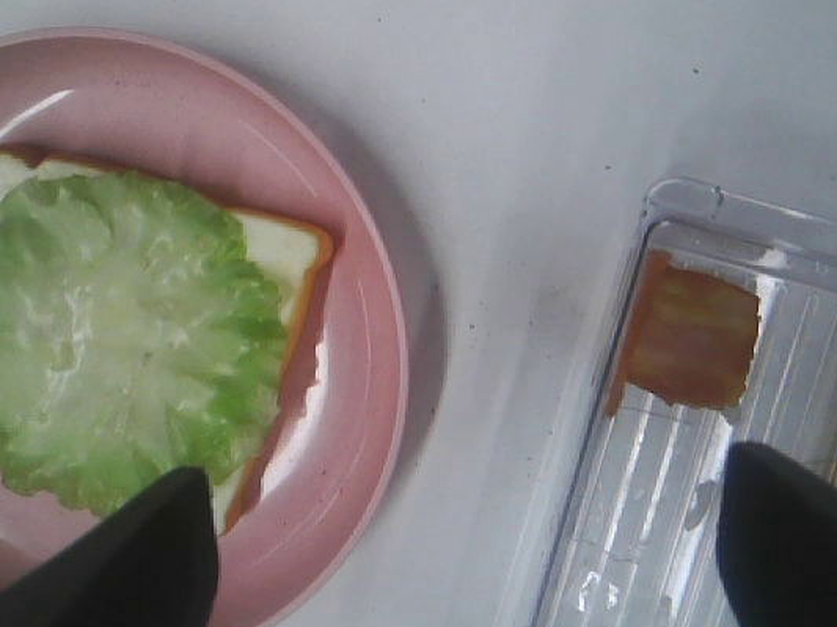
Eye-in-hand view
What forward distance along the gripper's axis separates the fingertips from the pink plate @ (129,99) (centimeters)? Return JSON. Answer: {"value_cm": 18.5}
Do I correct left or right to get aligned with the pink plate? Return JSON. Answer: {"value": "left"}
